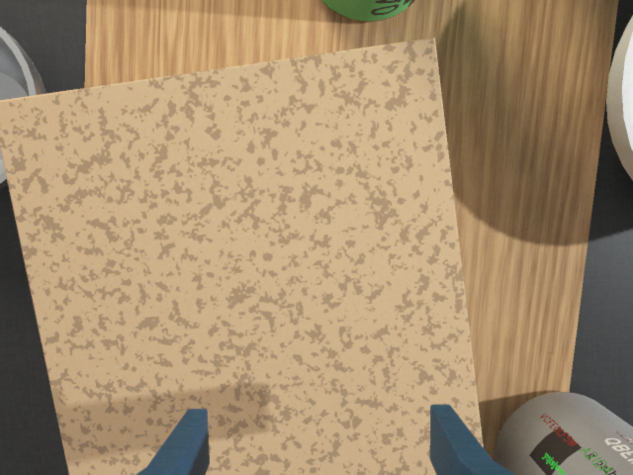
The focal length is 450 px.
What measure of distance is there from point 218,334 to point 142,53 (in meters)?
0.16

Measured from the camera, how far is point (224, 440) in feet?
0.55

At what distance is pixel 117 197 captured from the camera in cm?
15.8

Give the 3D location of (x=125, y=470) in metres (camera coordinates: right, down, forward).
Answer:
(-0.071, 0.086, 0.167)

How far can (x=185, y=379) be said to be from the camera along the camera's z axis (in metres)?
0.16

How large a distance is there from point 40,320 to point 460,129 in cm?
21.1

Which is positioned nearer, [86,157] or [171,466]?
[171,466]

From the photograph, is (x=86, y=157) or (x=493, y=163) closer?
(x=86, y=157)

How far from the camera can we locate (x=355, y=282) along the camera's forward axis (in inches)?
6.39

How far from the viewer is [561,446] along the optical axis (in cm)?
21.0

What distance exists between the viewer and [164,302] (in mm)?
161

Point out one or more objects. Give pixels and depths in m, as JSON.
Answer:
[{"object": "box", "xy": [247, 262], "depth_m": 0.161}]

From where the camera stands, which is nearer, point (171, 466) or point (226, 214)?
point (171, 466)

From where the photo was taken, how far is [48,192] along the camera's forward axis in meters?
0.16

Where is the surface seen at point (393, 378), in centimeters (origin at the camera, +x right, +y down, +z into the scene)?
(2.8, 5.2, 16.6)

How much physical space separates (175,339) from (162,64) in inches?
5.83

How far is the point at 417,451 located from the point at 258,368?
6.7 cm

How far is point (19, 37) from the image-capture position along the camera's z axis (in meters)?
0.23
